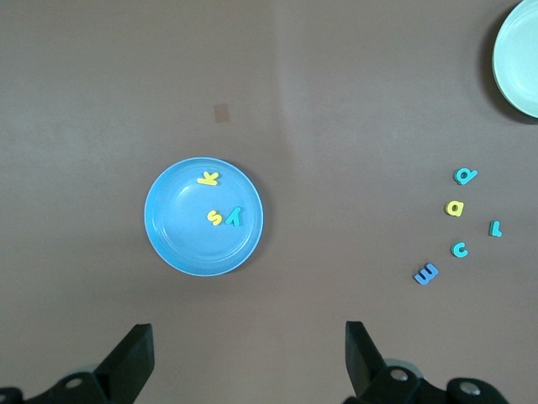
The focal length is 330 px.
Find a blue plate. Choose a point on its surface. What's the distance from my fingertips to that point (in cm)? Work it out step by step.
Where the fingertips would meet: at (251, 329), depth ≈ 16.4 cm
Blue plate: at (203, 248), depth ≈ 56.2 cm
Forward = object depth − fingertip depth = 56.2 − 16.4 = 39.8 cm
Right of the fingertips ≈ -10.8 cm
Down from the fingertips ≈ 1.2 cm
Distance = √(forward² + right² + down²) = √(39.8² + (-10.8)² + 1.2²) = 41.3 cm
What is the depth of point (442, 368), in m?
0.577
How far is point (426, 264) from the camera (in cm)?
55.6
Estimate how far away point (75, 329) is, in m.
0.592
